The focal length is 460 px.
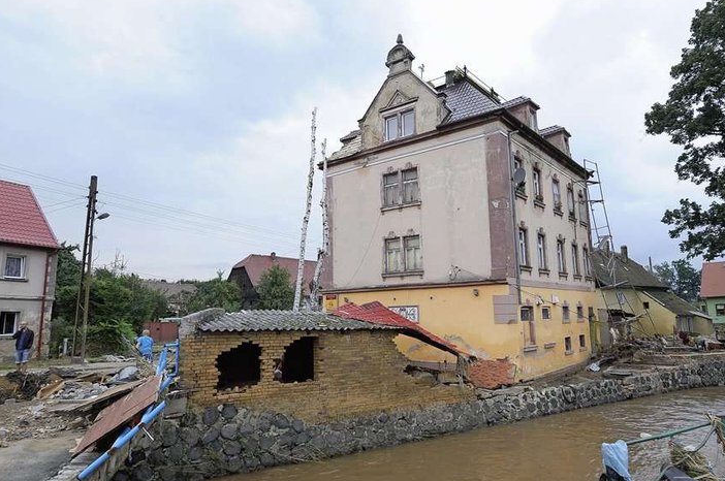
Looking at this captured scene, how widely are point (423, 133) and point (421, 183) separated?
2101 millimetres

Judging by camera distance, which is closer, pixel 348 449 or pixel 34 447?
pixel 34 447

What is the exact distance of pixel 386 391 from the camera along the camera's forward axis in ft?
41.1

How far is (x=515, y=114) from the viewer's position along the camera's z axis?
20.6 m

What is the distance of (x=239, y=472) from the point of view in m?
9.68

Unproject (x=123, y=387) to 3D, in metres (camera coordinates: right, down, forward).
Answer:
(-4.85, 3.00, 9.54)

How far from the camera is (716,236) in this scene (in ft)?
81.2

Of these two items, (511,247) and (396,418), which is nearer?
(396,418)

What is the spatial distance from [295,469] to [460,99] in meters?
16.8

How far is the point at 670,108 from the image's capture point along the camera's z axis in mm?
25769

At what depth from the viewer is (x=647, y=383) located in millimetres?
18796

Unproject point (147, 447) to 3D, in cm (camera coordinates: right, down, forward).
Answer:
(-402, 388, 874)

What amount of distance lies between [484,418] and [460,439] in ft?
5.74

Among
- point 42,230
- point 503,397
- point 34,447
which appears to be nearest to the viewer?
point 34,447

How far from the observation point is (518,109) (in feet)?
67.7

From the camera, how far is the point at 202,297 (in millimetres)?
37364

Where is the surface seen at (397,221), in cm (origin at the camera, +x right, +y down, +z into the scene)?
(156, -85, 2031)

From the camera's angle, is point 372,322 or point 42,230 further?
point 42,230

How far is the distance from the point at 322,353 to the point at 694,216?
80.8 ft

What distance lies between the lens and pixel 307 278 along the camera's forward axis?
51.0m

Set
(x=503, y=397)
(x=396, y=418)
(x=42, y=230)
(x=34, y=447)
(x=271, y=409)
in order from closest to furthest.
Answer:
(x=34, y=447) < (x=271, y=409) < (x=396, y=418) < (x=503, y=397) < (x=42, y=230)

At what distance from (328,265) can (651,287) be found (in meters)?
27.7

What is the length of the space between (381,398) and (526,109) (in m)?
14.9
